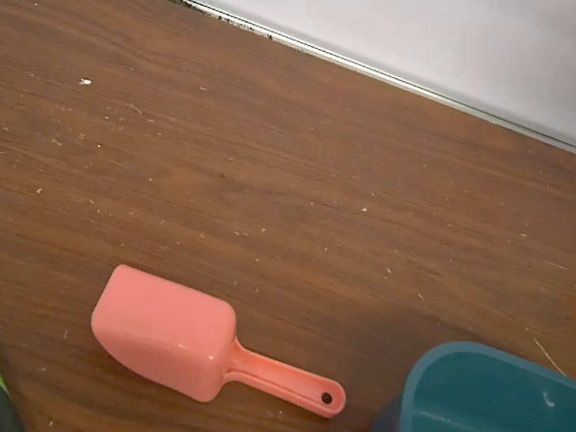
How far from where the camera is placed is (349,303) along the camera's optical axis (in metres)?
0.340

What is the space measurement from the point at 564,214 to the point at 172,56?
39.2cm

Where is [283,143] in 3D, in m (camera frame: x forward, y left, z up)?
(0.410, 0.007, 0.056)

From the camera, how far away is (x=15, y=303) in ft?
0.843

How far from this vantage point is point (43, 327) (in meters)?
0.255

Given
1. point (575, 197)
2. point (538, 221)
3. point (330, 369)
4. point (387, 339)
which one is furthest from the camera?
point (575, 197)

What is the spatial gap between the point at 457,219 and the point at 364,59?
19.2 cm

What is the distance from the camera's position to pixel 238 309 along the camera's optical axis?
30.6 centimetres

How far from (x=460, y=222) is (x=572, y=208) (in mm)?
142

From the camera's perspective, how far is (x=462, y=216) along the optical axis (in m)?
0.435

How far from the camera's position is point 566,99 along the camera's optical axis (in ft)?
1.823

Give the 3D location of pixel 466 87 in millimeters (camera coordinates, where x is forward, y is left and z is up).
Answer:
(557, -193, 131)

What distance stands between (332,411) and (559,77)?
0.437 meters

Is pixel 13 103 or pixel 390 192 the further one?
pixel 390 192

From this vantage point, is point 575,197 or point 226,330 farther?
point 575,197

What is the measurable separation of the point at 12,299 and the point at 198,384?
116 mm

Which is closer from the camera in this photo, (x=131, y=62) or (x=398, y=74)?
(x=131, y=62)

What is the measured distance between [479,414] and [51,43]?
40.5 centimetres

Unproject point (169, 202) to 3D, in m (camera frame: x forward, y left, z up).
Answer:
(0.334, 0.086, 0.007)

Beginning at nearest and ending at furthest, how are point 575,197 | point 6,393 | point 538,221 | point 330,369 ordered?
point 6,393 < point 330,369 < point 538,221 < point 575,197

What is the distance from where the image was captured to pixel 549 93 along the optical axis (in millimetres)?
552

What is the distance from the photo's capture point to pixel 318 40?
513 millimetres

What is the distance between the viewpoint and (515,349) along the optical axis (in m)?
0.370
